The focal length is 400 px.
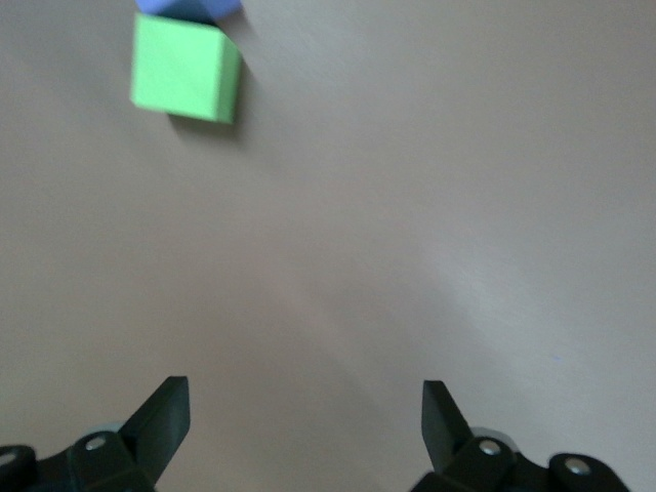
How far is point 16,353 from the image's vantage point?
0.409 m

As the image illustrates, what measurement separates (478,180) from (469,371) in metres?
0.190

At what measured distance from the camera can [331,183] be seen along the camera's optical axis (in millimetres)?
358

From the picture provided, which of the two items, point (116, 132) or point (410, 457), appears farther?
point (410, 457)

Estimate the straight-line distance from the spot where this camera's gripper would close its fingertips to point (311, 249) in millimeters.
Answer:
218

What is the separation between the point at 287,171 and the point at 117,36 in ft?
0.595

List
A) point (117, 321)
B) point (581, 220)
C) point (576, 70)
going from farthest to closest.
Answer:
point (117, 321) → point (581, 220) → point (576, 70)

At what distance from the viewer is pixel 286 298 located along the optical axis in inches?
15.17

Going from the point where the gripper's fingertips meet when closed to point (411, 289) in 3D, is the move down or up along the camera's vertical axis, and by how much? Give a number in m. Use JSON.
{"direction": "up", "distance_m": 0.025}

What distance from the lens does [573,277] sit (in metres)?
0.372

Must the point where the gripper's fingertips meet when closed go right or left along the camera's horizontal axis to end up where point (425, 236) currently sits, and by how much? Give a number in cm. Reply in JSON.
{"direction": "right", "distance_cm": 9.8}

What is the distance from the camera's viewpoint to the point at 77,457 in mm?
98

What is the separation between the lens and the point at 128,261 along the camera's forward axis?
38.1 cm

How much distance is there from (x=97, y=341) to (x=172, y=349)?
0.255ft

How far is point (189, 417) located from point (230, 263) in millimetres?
237

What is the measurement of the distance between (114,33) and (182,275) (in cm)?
21.7

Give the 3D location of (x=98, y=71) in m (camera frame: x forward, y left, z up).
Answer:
(0.340, 0.201, 0.155)

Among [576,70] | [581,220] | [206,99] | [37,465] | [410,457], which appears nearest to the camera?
[37,465]

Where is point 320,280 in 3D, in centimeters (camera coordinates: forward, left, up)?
(38.0, 1.0, -2.9)

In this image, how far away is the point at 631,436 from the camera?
1.351 ft

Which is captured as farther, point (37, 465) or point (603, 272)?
point (603, 272)

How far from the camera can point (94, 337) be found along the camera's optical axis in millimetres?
401

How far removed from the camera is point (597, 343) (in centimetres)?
38.8

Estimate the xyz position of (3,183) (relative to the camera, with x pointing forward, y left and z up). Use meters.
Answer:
(0.366, 0.304, 0.062)

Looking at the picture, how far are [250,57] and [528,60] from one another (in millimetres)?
232

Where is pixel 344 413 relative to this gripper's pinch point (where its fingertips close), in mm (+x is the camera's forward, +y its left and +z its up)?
(250, -25, -109)

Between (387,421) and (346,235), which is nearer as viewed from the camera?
(346,235)
